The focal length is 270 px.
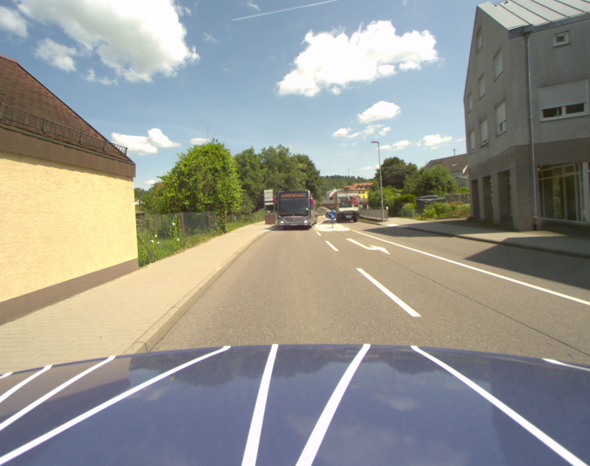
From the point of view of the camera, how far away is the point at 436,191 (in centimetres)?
3713

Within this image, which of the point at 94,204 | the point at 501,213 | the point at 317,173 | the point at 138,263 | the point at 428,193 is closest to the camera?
the point at 94,204

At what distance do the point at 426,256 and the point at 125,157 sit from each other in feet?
31.3

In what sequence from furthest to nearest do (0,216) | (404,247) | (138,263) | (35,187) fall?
(404,247) > (138,263) > (35,187) > (0,216)

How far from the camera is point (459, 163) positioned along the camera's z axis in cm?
6719

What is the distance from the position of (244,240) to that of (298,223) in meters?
7.76

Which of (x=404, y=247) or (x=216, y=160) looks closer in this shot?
(x=404, y=247)

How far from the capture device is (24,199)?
11.8 feet

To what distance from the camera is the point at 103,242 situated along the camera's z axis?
17.2ft

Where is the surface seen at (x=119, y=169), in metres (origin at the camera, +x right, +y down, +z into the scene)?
(-3.93, -1.42, 5.65)

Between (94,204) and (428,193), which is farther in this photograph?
(428,193)

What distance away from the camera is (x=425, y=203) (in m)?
31.9

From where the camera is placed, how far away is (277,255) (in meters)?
9.75

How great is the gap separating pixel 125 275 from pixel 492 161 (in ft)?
58.5

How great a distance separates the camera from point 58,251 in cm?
418

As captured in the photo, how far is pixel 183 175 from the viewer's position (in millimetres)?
15272

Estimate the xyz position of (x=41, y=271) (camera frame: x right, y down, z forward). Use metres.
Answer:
(-3.86, 0.59, 3.89)

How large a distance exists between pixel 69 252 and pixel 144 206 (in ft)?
163

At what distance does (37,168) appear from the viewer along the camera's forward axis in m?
3.71

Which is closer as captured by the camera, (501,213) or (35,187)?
(35,187)

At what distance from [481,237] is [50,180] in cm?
1493

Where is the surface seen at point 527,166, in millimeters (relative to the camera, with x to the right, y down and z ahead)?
(9700, -2841, 12020)

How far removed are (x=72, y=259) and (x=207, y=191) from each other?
447 inches
